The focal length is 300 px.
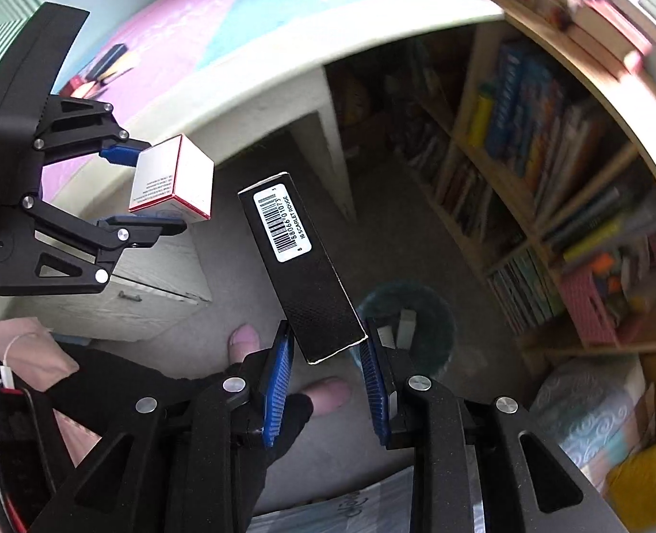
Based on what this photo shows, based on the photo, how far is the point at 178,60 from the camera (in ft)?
0.87

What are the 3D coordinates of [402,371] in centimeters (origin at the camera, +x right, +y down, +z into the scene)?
(2.3, 3.3, 8.5)

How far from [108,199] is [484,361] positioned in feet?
3.23

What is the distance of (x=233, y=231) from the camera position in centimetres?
103.2

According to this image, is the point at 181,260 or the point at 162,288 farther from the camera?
the point at 181,260

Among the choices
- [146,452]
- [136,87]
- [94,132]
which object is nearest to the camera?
[146,452]

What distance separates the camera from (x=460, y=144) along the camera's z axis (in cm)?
58.4

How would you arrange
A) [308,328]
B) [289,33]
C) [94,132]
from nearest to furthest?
1. [308,328]
2. [94,132]
3. [289,33]

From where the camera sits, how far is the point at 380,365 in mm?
86

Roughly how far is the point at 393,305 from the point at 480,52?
63.1 cm

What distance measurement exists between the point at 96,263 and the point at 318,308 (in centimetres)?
11.8

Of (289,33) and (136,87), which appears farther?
(136,87)

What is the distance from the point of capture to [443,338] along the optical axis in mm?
650

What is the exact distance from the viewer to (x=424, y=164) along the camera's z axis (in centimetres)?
85.7

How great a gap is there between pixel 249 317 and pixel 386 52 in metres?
0.90

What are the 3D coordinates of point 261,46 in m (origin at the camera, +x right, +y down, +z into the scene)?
(-0.071, -0.232, 0.241)

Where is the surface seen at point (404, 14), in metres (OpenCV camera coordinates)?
(0.087, -0.280, 0.229)

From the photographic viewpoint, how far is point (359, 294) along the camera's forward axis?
916 mm

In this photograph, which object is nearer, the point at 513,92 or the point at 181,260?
the point at 513,92

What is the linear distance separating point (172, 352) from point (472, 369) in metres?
1.03

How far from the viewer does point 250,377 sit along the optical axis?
8.2cm

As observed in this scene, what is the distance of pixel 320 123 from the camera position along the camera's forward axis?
491 millimetres

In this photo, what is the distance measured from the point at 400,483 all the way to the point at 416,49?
1.05 meters
